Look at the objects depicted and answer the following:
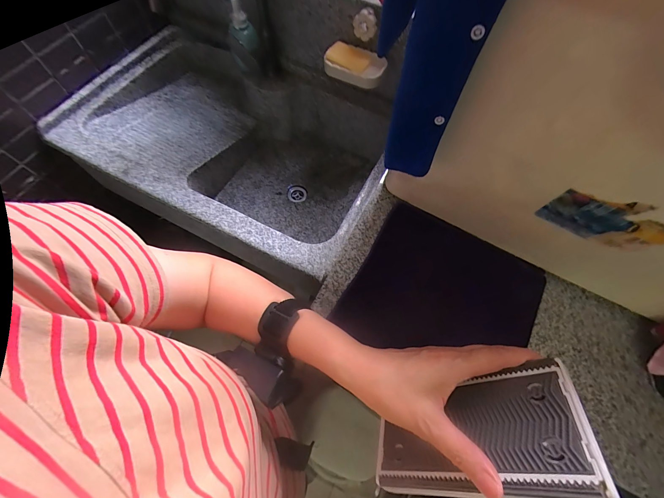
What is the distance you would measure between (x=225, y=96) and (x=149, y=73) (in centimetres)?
19.2

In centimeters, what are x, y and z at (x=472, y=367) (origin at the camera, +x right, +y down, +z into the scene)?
(10.8, 9.2, 21.9)

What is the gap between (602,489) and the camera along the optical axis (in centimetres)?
15.5

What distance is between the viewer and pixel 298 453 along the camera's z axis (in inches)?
15.01

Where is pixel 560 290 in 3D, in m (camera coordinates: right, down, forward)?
(0.380, 0.069, 0.474)

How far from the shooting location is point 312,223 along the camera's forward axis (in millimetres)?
844

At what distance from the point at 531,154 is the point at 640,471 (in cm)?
44.9

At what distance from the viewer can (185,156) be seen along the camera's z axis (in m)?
0.71

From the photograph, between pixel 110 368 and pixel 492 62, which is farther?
pixel 492 62

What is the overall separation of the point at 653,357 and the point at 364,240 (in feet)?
1.49

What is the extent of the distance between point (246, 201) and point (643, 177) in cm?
79.8

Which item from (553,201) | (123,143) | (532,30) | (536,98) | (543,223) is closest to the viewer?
(532,30)

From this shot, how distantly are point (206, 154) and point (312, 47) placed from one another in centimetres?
40.6

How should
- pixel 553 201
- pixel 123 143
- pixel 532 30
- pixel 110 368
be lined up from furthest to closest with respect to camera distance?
1. pixel 123 143
2. pixel 553 201
3. pixel 532 30
4. pixel 110 368

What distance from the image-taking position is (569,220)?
0.36m

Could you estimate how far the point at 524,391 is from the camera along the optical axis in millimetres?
210

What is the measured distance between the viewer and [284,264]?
0.60 m

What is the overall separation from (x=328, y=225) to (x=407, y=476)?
26.13 inches

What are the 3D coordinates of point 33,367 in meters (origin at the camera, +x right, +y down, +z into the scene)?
(-0.152, 0.060, 0.145)

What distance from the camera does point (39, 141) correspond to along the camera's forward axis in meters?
0.65

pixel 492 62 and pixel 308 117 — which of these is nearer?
pixel 492 62

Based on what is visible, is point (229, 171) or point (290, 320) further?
point (229, 171)

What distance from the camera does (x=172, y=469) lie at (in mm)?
178
